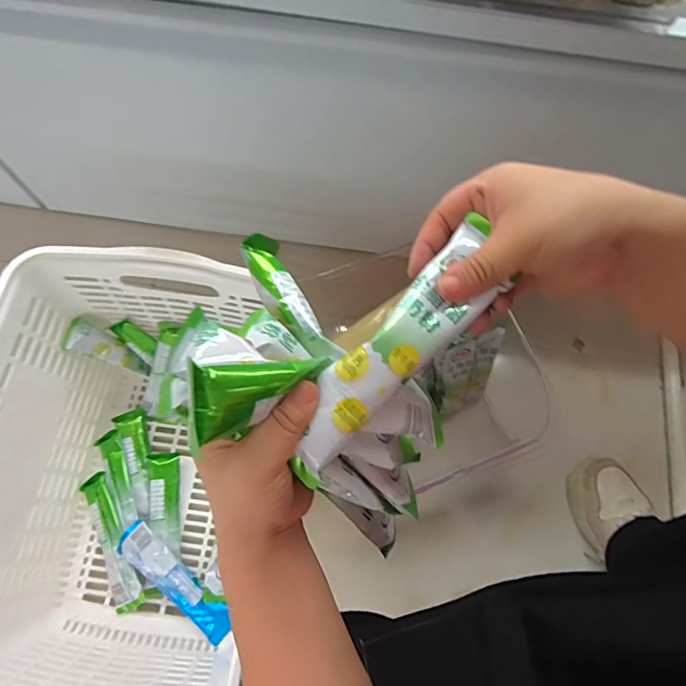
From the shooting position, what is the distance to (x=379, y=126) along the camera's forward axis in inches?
20.17

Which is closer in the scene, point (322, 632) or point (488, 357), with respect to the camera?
point (322, 632)

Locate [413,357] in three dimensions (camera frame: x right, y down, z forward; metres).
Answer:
(0.037, 0.008, 0.244)

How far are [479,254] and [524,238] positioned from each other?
23 millimetres

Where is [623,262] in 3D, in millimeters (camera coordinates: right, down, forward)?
(143, -41, 238)

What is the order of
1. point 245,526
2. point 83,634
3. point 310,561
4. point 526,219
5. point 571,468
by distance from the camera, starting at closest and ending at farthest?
point 526,219 < point 245,526 < point 310,561 < point 83,634 < point 571,468

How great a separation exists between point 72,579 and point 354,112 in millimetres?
642

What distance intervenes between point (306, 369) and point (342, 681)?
0.169 m

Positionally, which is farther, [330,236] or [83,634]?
[330,236]

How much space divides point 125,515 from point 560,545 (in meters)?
0.559

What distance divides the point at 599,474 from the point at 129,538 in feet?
1.923

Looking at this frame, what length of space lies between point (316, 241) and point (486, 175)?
48.7 cm

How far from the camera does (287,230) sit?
0.716 metres

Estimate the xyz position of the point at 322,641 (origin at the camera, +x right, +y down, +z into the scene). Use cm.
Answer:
(-1.1, 16.3, 25.7)

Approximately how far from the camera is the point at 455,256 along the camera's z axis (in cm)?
25.5

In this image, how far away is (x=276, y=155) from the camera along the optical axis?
1.949 feet

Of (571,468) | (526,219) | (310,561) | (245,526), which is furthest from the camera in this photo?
(571,468)

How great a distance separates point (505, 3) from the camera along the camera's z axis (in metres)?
0.386

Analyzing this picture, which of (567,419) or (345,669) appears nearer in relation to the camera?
(345,669)

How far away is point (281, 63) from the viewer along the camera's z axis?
18.78 inches

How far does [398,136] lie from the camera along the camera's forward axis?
1.690ft

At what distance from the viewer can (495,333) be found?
0.563 metres

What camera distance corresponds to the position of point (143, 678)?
1.567ft
